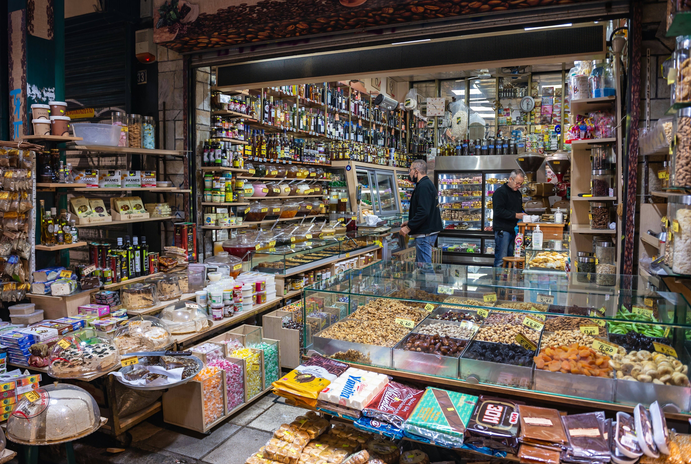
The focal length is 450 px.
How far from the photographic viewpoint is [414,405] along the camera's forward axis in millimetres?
2090

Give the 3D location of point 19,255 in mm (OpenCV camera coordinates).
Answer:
(-2498, 182, 3465)

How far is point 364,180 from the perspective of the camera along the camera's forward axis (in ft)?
26.8

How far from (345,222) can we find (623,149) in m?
4.09

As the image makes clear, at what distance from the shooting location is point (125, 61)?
5264 mm

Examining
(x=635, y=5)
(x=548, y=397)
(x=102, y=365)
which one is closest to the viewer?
(x=548, y=397)

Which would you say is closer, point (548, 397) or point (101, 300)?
point (548, 397)

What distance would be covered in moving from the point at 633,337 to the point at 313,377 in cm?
158

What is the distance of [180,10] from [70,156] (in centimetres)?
246

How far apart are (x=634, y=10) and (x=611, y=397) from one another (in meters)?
2.98

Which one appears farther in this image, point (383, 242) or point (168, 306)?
point (383, 242)

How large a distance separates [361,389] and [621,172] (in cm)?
289

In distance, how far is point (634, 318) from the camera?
2354 mm

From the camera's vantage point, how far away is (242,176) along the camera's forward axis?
18.1ft

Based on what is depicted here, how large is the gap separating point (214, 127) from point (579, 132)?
151 inches

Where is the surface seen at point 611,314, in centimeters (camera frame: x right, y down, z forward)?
(144, 45, 245)

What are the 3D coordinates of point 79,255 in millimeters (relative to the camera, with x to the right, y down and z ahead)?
(-3371, 298, 5737)

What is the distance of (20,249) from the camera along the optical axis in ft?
11.2

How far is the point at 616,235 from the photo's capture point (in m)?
3.97

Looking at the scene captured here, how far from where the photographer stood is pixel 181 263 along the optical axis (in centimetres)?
454

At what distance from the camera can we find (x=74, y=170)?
4346mm

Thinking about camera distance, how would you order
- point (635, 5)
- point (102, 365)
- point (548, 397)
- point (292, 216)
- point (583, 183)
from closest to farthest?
point (548, 397) < point (102, 365) < point (635, 5) < point (583, 183) < point (292, 216)

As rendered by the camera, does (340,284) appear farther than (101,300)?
No
